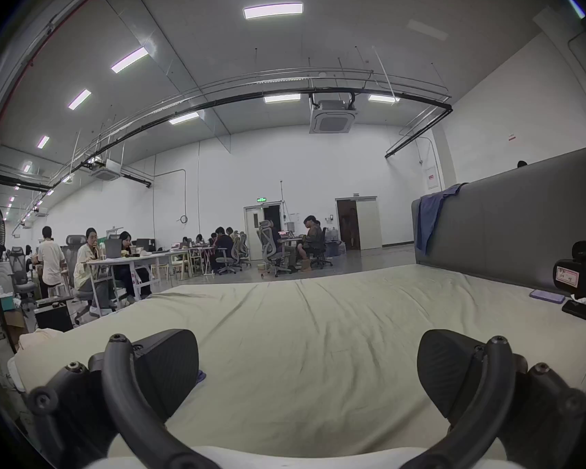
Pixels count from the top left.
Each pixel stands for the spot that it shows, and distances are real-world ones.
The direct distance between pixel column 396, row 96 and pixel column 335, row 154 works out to 4.03 m.
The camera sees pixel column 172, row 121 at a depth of 5.33 m.
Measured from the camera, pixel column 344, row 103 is 3.55 m away.
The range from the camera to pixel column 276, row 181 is 7.35 m.
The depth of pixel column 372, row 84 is 4.12 m.
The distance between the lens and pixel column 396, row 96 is 3.31 m.
